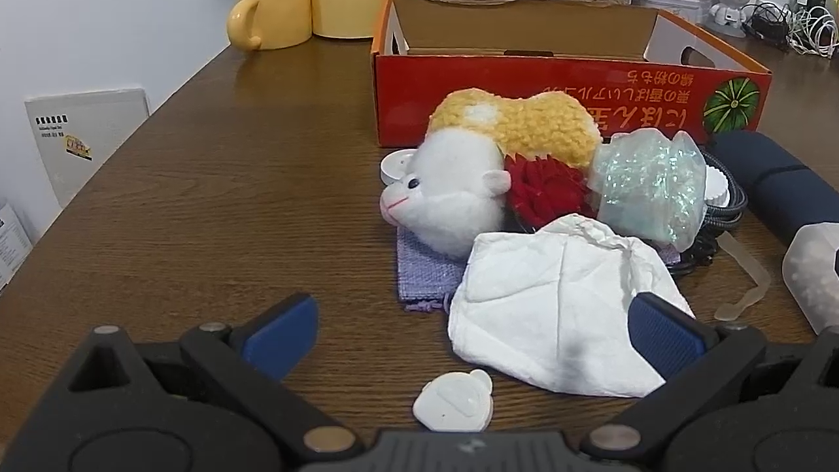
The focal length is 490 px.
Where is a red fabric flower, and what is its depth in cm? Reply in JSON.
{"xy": [542, 188], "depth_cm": 22.9}
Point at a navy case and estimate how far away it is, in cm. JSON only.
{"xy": [785, 185], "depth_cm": 28.9}
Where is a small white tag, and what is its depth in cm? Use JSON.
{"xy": [453, 403], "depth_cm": 17.2}
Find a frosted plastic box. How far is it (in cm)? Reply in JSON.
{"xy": [813, 274], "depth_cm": 21.5}
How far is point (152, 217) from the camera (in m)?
0.27
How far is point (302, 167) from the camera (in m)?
0.33
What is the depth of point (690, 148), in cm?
22.6
